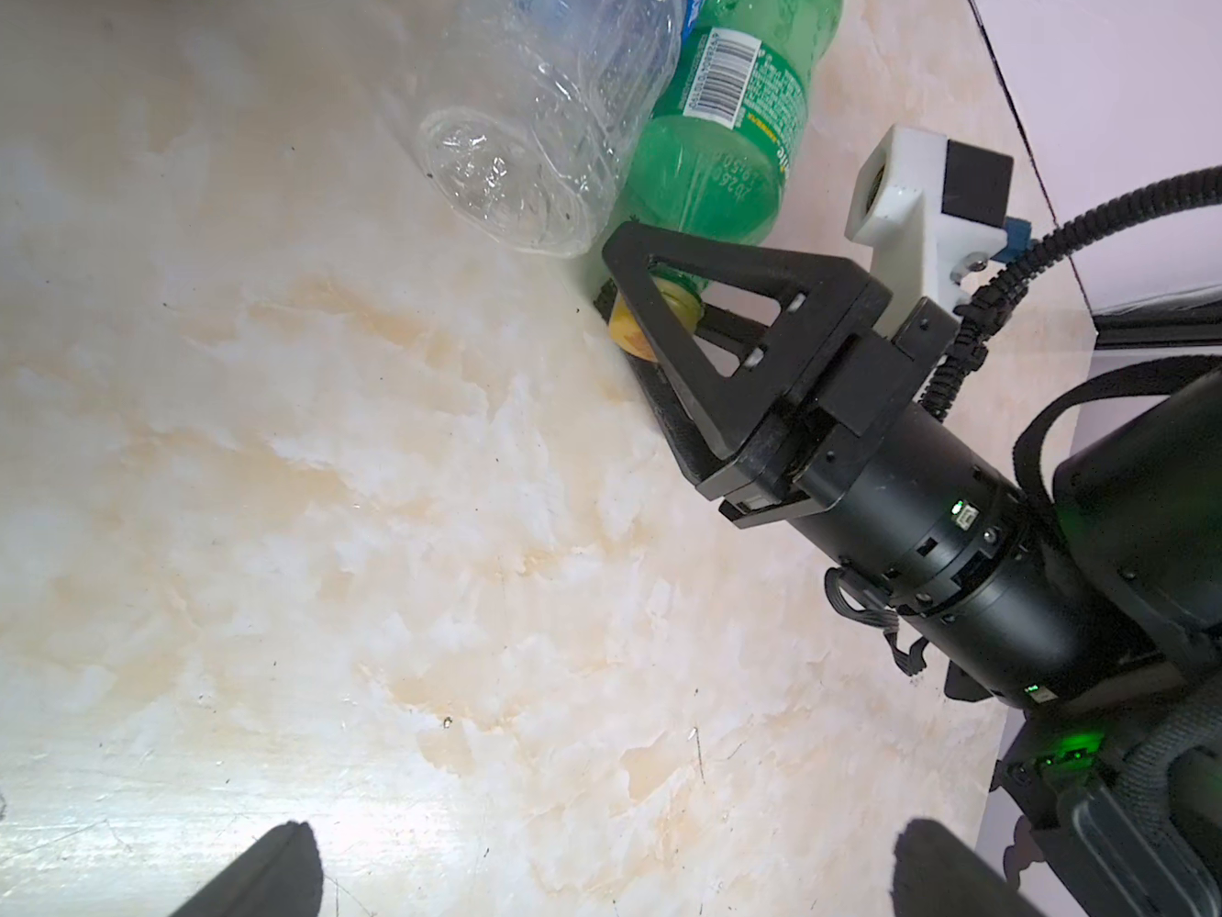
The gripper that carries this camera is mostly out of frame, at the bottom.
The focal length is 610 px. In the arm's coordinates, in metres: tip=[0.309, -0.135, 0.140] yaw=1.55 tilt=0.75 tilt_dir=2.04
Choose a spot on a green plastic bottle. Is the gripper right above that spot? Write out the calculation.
Green plastic bottle: at (710, 167)
Where the gripper would land: (329, 636)
Error right in the image ≈ 0.110 m
Error up in the image ≈ 0.139 m
Image right, in the arm's axes = (cos(yaw), sin(yaw)) = (cos(1.55), sin(1.55)) = (0.021, 1.000)
Image up, in the arm's axes = (-sin(yaw), cos(yaw)) = (-1.000, 0.021)
Move = error right × image right + error up × image up = 0.110 × (0.021, 1.000) + 0.139 × (-1.000, 0.021) = (-0.137, 0.113) m
New position = tip + move = (0.309, -0.135) + (-0.137, 0.113) = (0.172, -0.022) m
Distance to move = √((-0.137)² + 0.113²) = 0.178 m
Lined up (within 0.02 m)? 0.178 ≥ 0.02, so no
